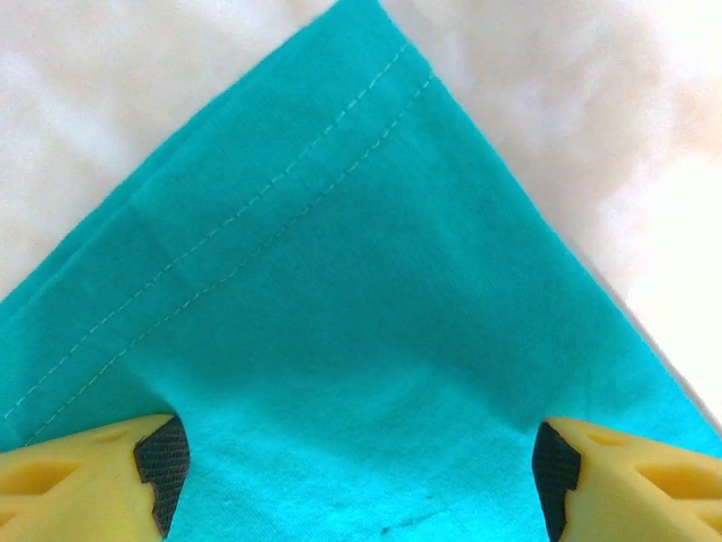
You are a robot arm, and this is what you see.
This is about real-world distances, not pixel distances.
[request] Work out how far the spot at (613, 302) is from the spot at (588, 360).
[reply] 15 mm
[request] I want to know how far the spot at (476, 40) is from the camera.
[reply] 85 mm
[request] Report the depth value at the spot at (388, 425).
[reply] 103 mm
